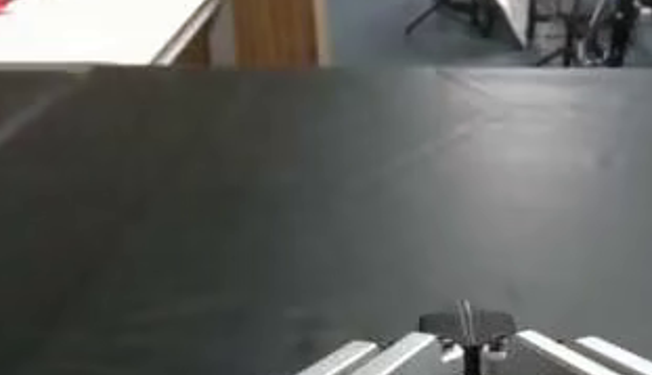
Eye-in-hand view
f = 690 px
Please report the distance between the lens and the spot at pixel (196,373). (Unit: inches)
10.2 inches
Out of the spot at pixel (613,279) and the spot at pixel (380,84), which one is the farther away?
the spot at pixel (380,84)
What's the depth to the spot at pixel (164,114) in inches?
18.6 inches
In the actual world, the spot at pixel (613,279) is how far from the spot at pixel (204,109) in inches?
11.4 inches
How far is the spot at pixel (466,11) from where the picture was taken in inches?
141.3 inches
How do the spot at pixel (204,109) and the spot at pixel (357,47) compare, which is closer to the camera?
the spot at pixel (204,109)
